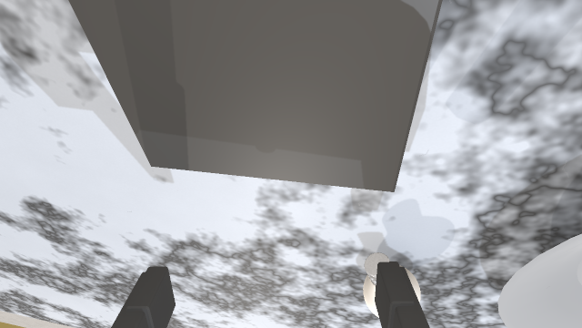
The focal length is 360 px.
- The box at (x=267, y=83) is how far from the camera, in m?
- 0.084 m
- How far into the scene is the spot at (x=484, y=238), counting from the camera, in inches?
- 6.1 in
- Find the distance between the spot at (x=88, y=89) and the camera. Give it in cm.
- 13.2 cm
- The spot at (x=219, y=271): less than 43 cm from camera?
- yes
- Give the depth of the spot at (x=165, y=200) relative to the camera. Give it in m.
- 0.178 m
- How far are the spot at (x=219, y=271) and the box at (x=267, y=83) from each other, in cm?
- 17.2 cm
